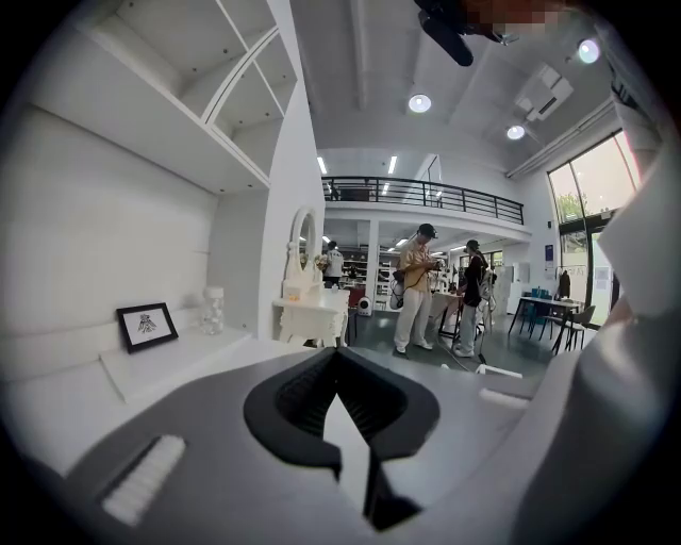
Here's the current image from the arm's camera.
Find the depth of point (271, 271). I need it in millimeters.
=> 998 mm
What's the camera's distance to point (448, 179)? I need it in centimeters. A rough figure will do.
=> 411 cm
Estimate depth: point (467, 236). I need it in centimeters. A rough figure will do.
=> 471 cm
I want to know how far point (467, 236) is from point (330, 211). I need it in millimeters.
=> 4847 mm
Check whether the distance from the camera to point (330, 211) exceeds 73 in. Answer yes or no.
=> yes
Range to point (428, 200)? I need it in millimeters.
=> 4011 mm
